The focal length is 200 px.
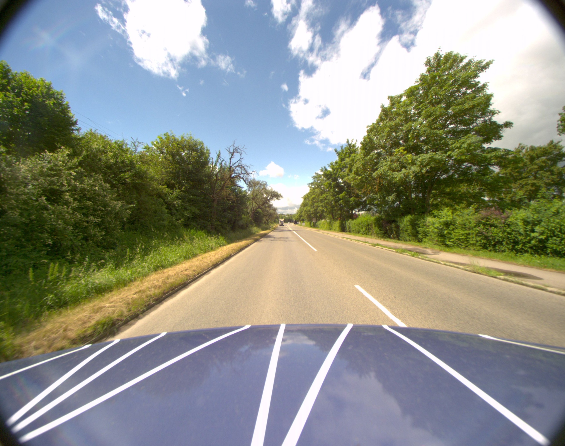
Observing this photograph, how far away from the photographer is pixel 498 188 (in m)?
12.6

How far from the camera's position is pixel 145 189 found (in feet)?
37.2

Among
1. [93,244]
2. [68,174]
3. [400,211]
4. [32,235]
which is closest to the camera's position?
[32,235]

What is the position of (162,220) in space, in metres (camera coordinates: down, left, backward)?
(-0.27, 7.73, -12.65)

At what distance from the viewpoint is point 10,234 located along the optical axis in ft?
16.8

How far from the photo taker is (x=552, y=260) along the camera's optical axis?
23.7 feet

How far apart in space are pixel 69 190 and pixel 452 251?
16.8 metres

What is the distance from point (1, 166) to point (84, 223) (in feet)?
7.46

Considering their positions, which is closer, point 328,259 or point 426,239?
point 328,259

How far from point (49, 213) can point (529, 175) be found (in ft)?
133

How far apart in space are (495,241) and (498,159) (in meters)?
6.98

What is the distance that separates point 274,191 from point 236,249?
94.4 feet

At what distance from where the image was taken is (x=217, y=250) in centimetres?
1211

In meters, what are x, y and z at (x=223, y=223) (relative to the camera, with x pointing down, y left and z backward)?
(-0.18, 6.11, -20.05)

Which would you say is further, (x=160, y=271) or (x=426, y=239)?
(x=426, y=239)

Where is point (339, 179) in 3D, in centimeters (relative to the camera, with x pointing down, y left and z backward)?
(-752, -935, -3299)

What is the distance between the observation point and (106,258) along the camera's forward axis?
23.7 ft

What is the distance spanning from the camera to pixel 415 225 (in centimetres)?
1465

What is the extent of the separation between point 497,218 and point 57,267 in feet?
54.6

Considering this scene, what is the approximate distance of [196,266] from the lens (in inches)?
303

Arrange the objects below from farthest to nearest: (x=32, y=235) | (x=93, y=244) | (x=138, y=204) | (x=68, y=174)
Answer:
(x=138, y=204)
(x=93, y=244)
(x=68, y=174)
(x=32, y=235)

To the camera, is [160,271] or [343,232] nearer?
[160,271]

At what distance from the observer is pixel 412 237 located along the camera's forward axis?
49.5 feet
